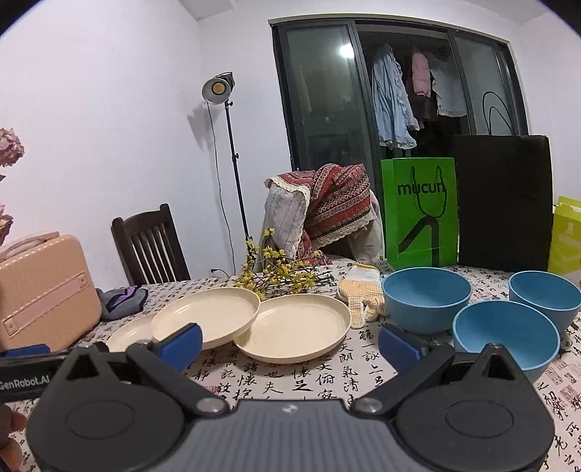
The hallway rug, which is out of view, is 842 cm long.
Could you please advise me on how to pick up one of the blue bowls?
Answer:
Grip it gently by the rim and keep it level as you lift.
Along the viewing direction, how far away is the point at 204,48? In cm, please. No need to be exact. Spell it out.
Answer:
One hundred sixty-one centimetres
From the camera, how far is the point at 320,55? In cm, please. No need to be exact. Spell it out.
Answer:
One hundred seventy-five centimetres
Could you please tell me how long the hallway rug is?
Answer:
842 cm
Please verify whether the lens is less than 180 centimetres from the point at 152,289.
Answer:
Yes
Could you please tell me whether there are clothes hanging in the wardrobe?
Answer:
Yes, there are clothes hanging in the wardrobe.
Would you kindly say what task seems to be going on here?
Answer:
The gripper seems to be getting ready to handle the dishes on the table, though the exact task isn't clear.
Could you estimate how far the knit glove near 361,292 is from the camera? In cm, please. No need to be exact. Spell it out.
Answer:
Fifty-three centimetres
